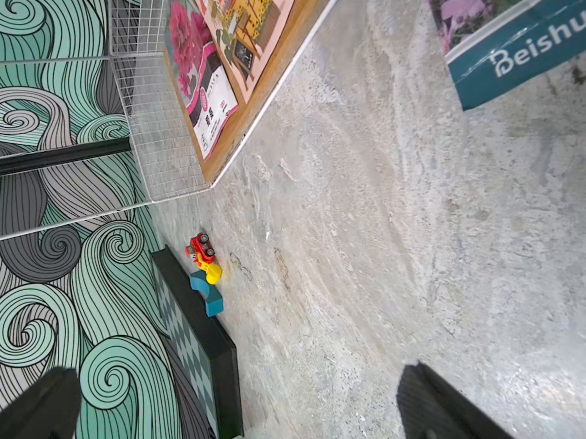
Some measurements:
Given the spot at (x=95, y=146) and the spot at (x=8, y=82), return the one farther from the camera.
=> That would be the spot at (x=95, y=146).
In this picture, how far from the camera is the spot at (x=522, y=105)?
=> It's about 0.146 metres away.
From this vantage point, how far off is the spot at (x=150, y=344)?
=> Around 0.800 metres.
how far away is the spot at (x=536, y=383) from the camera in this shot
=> Roughly 0.175 metres.
